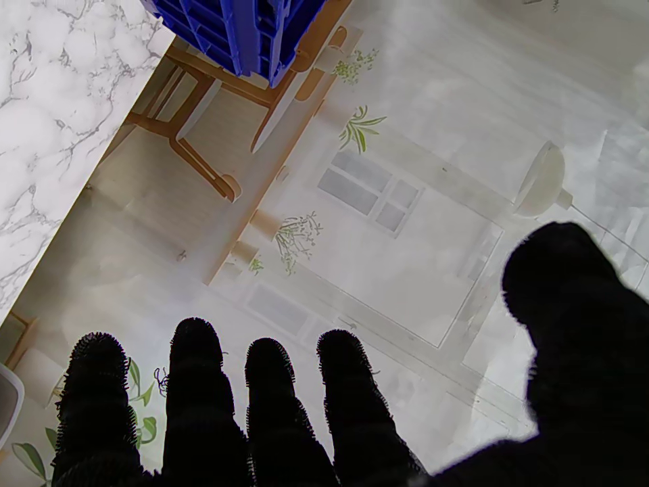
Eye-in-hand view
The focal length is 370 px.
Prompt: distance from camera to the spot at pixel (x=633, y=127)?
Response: 69.3 centimetres.

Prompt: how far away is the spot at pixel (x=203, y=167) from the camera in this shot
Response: 60.9 centimetres.

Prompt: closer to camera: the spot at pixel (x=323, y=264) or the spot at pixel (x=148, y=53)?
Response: The spot at pixel (x=148, y=53).

